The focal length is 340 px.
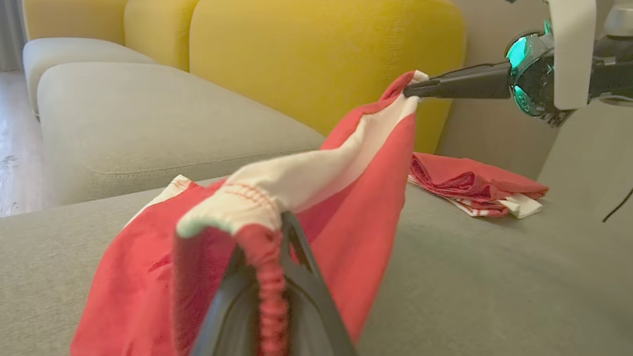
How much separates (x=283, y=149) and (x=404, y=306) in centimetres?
48.2

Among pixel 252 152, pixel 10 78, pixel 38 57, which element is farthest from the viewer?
pixel 10 78

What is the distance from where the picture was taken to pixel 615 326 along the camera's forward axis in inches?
11.86

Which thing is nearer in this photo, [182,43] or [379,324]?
[379,324]

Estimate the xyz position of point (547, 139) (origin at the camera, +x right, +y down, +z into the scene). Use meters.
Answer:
(0.621, -0.103, 0.998)

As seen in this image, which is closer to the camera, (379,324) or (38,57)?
(379,324)

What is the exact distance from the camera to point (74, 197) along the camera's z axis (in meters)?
0.493

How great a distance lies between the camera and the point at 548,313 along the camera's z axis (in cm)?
29.5

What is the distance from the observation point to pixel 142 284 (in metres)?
0.209

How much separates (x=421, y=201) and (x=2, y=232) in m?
0.452

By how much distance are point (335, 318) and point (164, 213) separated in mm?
267

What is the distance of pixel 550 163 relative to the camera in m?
1.066

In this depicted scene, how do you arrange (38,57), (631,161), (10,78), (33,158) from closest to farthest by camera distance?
(631,161), (33,158), (38,57), (10,78)

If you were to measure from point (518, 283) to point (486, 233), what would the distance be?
8.3 centimetres

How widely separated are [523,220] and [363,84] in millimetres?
455

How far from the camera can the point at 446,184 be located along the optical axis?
459 millimetres

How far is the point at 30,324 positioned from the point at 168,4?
1784 millimetres

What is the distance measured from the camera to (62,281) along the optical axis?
0.216 metres

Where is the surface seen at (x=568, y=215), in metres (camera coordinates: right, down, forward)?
(0.342, 0.052, 0.501)

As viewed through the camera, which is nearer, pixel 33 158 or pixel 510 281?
pixel 510 281

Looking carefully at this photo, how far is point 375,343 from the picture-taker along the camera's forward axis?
0.734ft

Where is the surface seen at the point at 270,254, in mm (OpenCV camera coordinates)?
(-10, 17, 75)

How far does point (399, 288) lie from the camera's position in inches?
10.94
